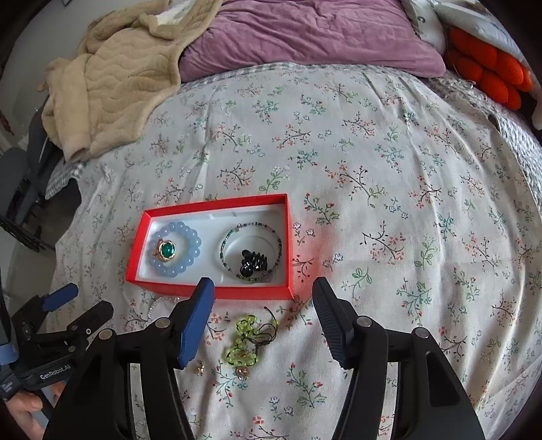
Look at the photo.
- Could you estimate how far the surface at (344, 204) is from the camera? Use cm. Number only.
= 23.9
- what is distance of the surface at (296, 182) to the camera
Use cm. Number only.
= 27.1
- Depth reading at the surface at (201, 95)? Use cm. Number only.
= 38.3
- Distance between the surface at (240, 385) and the surface at (146, 119) please
Use cm. Number only.
= 56.7
- Looking at this photo, would you say the surface at (146, 119) is nearer to the camera than the surface at (240, 385)? Answer yes or no.
= no
- how far is it the surface at (344, 204) to the surface at (243, 376)
Use cm. Number only.
= 22.6
- Estimate the real-world distance between the surface at (271, 232) and the surface at (201, 95). Use cm. Number only.
= 38.1
